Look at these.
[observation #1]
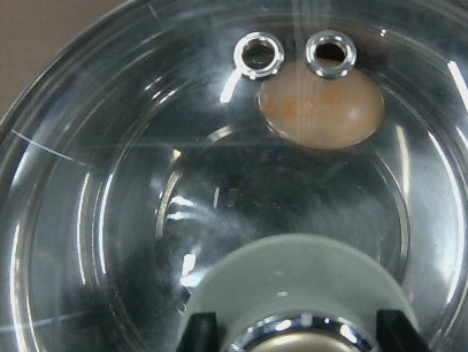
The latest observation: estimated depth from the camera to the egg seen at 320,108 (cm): 25.0
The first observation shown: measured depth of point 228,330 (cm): 14.7
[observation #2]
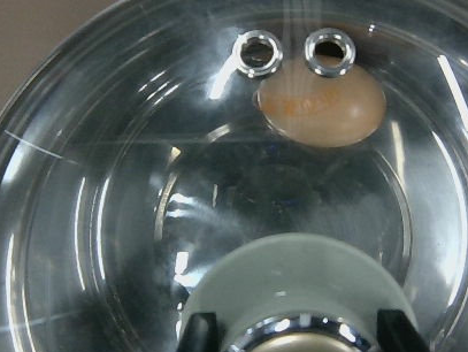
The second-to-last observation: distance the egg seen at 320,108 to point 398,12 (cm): 6.0
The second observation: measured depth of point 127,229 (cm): 24.8
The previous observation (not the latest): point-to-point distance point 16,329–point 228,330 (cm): 10.9
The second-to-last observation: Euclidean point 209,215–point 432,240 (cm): 11.6
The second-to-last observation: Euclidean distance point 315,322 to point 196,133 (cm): 15.3
